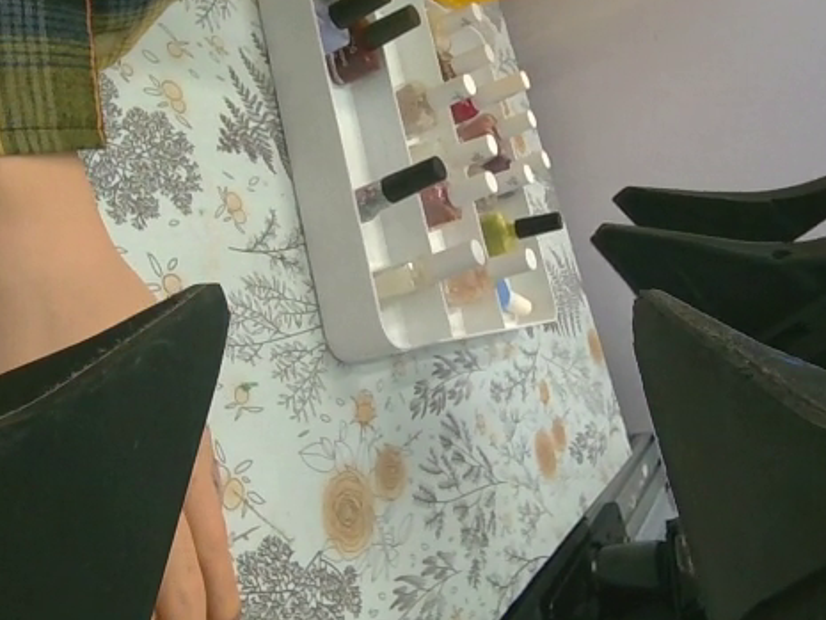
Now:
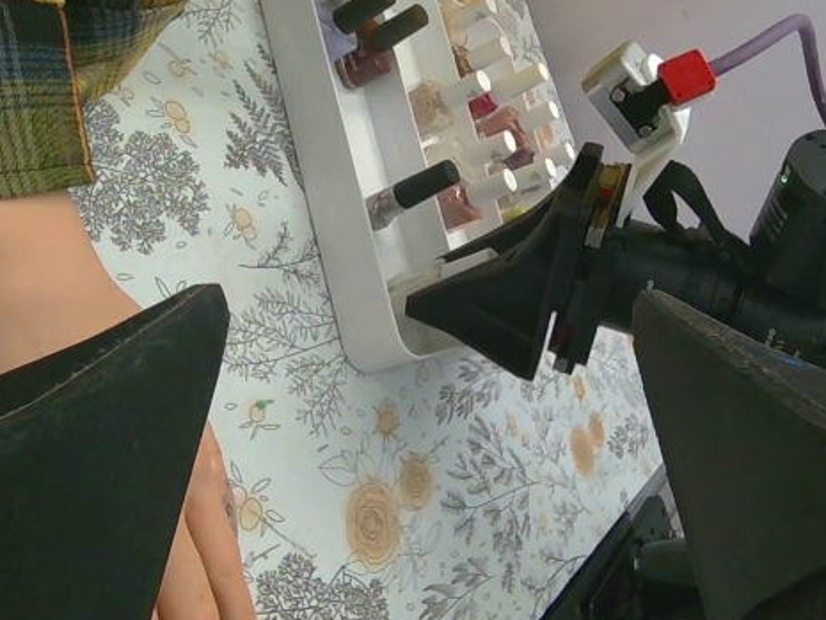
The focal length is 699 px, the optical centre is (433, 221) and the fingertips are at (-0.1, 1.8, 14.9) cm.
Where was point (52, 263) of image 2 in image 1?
[61, 225]
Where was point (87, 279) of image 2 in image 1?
[93, 245]
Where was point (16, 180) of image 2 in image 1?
[35, 137]
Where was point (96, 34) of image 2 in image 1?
[110, 4]
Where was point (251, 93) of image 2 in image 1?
[244, 80]
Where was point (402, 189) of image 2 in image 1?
[389, 183]
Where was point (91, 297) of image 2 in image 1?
[96, 264]
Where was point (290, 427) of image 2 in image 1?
[272, 410]
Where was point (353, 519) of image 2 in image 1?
[330, 506]
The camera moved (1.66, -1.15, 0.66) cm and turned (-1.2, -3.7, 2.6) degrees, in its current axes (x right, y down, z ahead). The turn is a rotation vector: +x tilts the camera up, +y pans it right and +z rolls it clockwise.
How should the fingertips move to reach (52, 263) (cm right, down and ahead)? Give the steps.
Same point in image 1: (61, 225)
Lens distortion: small
Corrected for the turn = (61, 225) rotated by (1.2, 3.7, -2.6) degrees = (117, 226)
Shift in x = 117 − 52 = 65 px
Pixels from centre = 117 − 433 = -316 px
Depth = (focal length × move right − pixels from centre × move ahead) ÷ shift = (699 × 1.66 − (-316) × 0.66) ÷ 65 = (1160.34 − (-208.56)) ÷ 65 = 1368.9 ÷ 65 = 21.1 cm
Right of the camera = (x − centre x) × depth ÷ focal length = (52 − 433) × 21.1 ÷ 699 = -11.5 cm
Down from the camera = (y − centre y) × depth ÷ focal length = (263 − 221) × 21.1 ÷ 699 = 1.3 cm
From the fingertips = (right, down, depth) − fingertips = (-11.5, 1.3, 21.1) − (-0.1, 1.8, 14.9) = (-11.4, -0.5, 6.2) cm
If I closed now, would that point be between the fingertips? no
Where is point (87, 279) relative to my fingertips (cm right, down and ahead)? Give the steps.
Same point in image 1: (93, 245)
Lens distortion: small
Corrected for the turn = (93, 245) rotated by (1.2, 3.7, -2.6) degrees = (148, 244)
Shift in x = 148 − 87 = 61 px
Pixels from centre = 148 − 433 = -285 px
Depth = (focal length × move right − pixels from centre × move ahead) ÷ shift = (699 × 1.66 − (-285) × 0.66) ÷ 61 = (1160.34 − (-188.1)) ÷ 61 = 1348.44 ÷ 61 = 22.1 cm
Right of the camera = (x − centre x) × depth ÷ focal length = (87 − 433) × 22.1 ÷ 699 = -10.9 cm
Down from the camera = (y − centre y) × depth ÷ focal length = (279 − 221) × 22.1 ÷ 699 = 1.8 cm
From the fingertips = (right, down, depth) − fingertips = (-10.9, 1.8, 22.1) − (-0.1, 1.8, 14.9) = (-10.8, 0.0, 7.2) cm
If I closed now, would that point be between the fingertips? no
